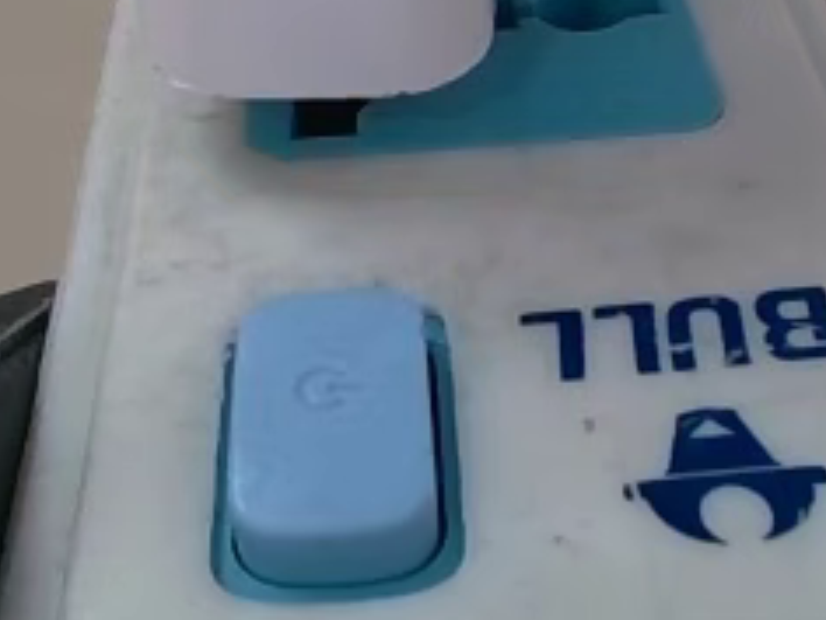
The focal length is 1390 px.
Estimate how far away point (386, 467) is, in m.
0.071
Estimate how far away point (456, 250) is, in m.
0.085
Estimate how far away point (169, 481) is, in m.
0.074
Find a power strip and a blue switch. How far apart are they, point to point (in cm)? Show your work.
Power strip: pixel (491, 239), depth ≈ 8.6 cm
Blue switch: pixel (327, 432), depth ≈ 7.2 cm
Difference in the image plane ≈ 1.4 cm
Depth difference = 8.6 − 7.2 = 1.4 cm
Straight-line distance = √(difference in the image plane² + depth difference²) = √(1.4² + 1.4²) = 2.0 cm
